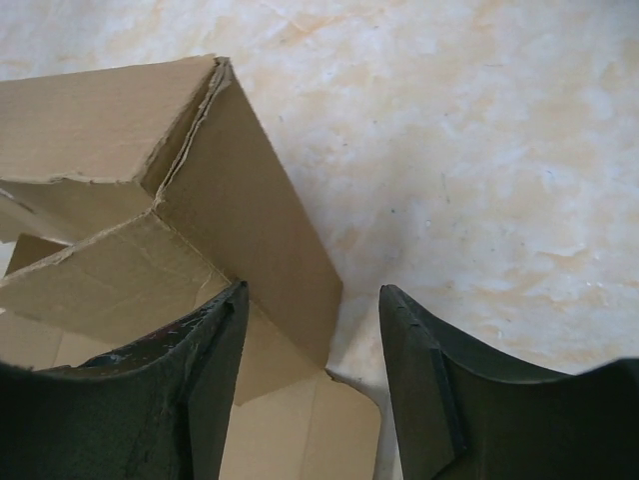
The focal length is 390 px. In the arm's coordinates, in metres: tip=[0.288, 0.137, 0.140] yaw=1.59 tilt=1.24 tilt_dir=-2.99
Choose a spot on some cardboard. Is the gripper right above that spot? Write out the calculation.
Cardboard: at (147, 167)
Spot straight below the gripper: (375, 333)
Error right in the picture: about -0.026 m
Error up in the picture: about 0.027 m
Picture right, in the arm's axes = (cos(yaw), sin(yaw)) = (cos(1.59), sin(1.59)) = (-0.019, 1.000)
Picture up, in the arm's axes = (-sin(yaw), cos(yaw)) = (-1.000, -0.019)
Move = error right * picture right + error up * picture up = -0.026 * (-0.019, 1.000) + 0.027 * (-1.000, -0.019) = (-0.027, -0.027) m
New position = tip + move = (0.288, 0.137) + (-0.027, -0.027) = (0.261, 0.110) m
Distance to move = sqrt((-0.027)^2 + (-0.027)^2) = 0.038 m
Lined up (within 0.02 m)? 0.038 >= 0.02, so no
